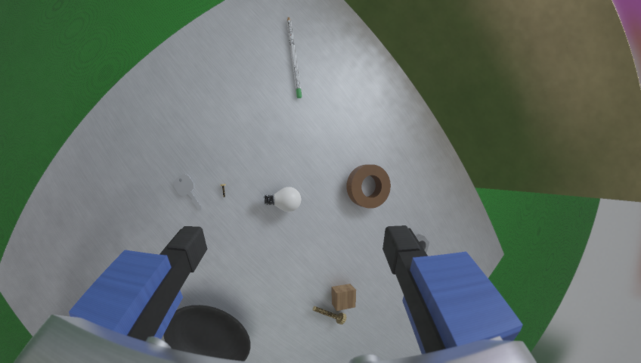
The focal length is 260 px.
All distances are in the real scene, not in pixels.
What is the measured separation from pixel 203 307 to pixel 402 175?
352 mm

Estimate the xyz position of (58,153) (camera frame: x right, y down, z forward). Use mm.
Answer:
(-394, -43, 239)

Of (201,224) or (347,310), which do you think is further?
(347,310)

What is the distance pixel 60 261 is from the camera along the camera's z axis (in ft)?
0.79

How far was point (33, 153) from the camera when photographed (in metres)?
0.84

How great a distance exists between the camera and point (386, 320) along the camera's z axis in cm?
39.6

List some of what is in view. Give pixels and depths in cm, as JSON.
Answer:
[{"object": "bowl", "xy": [208, 333], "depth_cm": 31.0}, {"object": "bulb", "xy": [284, 199], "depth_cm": 30.9}, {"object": "pencil", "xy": [294, 58], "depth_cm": 32.8}, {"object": "block", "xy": [343, 296], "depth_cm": 34.5}, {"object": "bolt", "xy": [331, 314], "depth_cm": 35.3}]

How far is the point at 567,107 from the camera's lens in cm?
32.8

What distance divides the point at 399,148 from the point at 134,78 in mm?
410

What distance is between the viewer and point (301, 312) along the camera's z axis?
0.35 meters

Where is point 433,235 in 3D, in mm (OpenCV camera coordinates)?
(198, 95, 412)

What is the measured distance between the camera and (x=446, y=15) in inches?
16.95

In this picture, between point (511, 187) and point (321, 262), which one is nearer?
point (321, 262)

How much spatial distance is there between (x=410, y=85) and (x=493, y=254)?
41.0cm

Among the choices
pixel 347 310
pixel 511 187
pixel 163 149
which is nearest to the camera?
pixel 163 149

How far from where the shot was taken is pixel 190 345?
0.986 feet

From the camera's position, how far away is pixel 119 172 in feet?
0.90

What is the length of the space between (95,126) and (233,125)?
0.701ft
